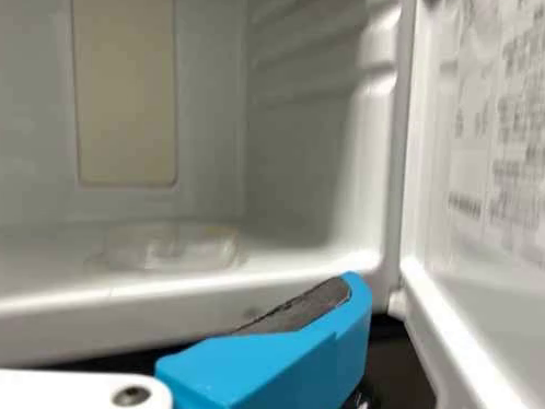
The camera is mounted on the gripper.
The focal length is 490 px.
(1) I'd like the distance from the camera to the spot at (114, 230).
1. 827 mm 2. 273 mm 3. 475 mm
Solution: 3.
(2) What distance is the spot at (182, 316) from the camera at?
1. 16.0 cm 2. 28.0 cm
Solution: 2.
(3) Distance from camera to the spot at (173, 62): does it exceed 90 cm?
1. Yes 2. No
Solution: 2.
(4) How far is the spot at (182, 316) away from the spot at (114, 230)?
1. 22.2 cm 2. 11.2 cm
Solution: 1.
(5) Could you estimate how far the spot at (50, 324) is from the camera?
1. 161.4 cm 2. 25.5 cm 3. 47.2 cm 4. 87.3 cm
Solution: 2.
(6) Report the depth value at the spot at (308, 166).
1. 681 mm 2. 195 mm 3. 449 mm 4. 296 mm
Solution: 3.
